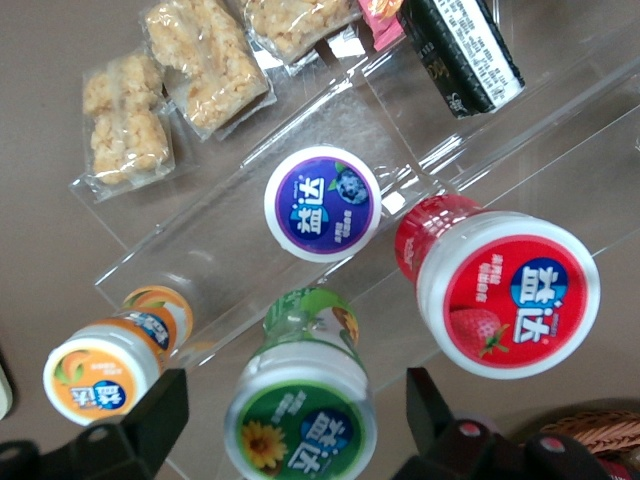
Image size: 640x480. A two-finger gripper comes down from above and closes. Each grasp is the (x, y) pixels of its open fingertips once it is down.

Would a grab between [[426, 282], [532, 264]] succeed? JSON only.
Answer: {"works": false, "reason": "too_narrow"}

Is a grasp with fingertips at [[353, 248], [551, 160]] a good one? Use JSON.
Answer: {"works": false, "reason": "slips"}

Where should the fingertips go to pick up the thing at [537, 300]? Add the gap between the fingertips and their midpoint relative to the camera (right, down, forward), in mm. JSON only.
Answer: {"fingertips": [[411, 343], [550, 198]], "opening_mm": 76, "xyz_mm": [60, 13, 149]}

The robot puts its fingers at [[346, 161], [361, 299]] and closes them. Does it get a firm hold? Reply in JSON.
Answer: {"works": false, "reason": "finger_hits_object"}

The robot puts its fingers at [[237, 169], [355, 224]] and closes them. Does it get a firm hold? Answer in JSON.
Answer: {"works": false, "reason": "finger_hits_object"}

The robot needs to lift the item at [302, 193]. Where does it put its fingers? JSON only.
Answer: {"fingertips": [[307, 277], [336, 111]]}

